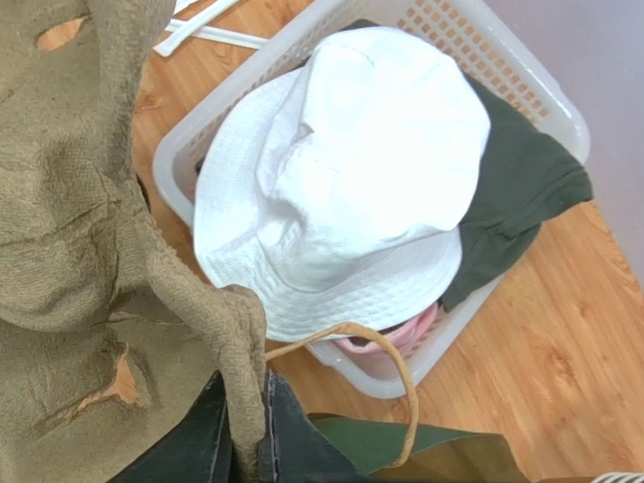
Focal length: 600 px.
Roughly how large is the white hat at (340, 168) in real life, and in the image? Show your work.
Physical size ≈ 21.4 cm
Edges: (303, 339), (372, 27)
Apparent size = √((372 - 303)² + (339 - 27)²) = 320 px
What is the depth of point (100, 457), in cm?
15.9
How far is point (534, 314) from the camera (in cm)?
62.9
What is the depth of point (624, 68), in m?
0.584
